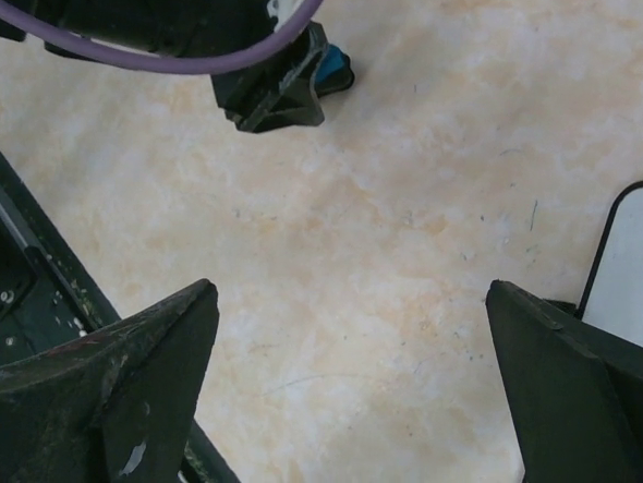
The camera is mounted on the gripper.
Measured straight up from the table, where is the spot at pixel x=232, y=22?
0.162 metres

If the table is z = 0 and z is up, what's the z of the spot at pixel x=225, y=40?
0.160 metres

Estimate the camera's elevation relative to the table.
0.378 metres

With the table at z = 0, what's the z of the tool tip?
0.238 metres

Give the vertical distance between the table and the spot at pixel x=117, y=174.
0.000 metres

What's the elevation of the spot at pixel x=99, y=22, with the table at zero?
0.217 metres

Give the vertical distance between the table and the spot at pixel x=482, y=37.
0.000 metres

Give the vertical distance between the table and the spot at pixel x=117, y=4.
0.216 metres

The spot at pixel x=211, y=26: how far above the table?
0.172 metres

